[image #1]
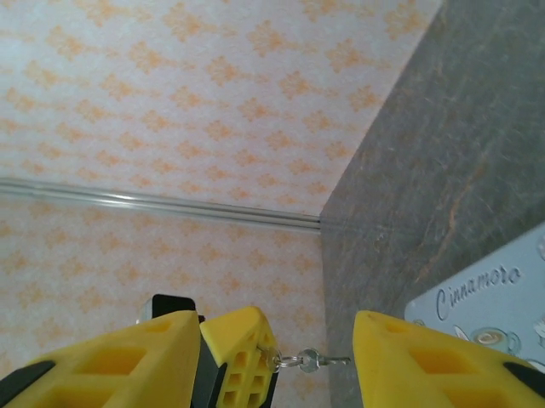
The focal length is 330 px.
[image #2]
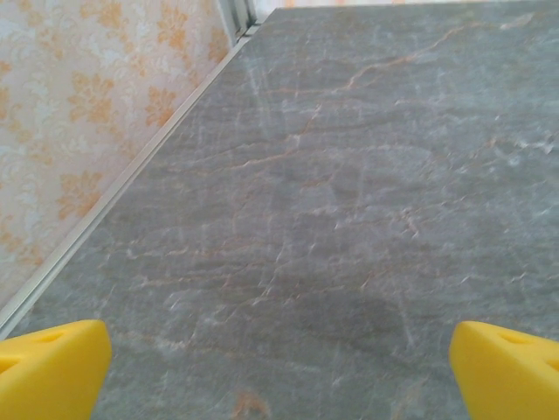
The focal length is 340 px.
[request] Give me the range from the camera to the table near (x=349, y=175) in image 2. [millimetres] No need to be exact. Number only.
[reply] 249
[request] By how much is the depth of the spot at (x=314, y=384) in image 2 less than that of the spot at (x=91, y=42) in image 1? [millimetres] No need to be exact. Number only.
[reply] 347
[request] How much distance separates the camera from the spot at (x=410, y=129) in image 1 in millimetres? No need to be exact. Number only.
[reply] 479
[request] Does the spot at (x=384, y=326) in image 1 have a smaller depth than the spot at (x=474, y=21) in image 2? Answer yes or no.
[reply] yes
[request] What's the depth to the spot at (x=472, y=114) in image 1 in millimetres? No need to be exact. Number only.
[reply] 354
